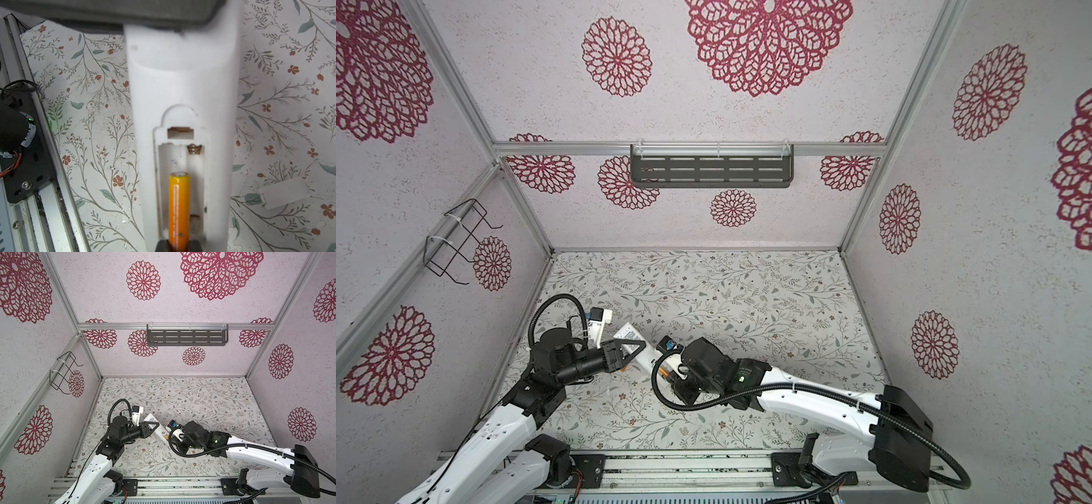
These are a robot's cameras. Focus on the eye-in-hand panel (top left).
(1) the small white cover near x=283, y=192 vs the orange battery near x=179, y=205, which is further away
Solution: The small white cover.
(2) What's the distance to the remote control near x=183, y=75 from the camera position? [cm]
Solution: 7.7 cm.
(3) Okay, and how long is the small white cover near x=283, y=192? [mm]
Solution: 60 mm.
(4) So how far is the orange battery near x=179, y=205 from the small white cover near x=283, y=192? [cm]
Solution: 19.9 cm.
